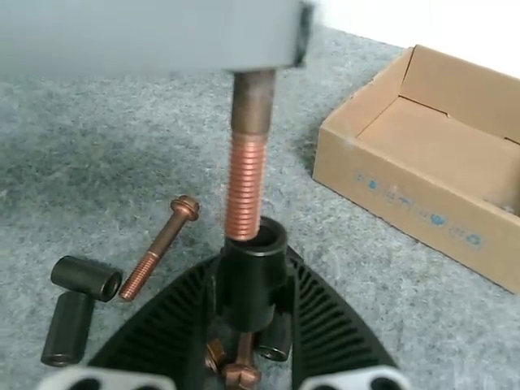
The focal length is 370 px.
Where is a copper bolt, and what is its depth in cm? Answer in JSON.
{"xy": [184, 206], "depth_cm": 24.6}
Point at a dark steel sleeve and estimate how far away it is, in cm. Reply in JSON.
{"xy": [63, 349], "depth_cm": 18.2}
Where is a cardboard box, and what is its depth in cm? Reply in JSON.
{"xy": [419, 148], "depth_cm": 30.8}
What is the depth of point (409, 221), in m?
0.239
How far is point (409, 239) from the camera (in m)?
0.247
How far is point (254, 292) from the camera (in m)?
0.110
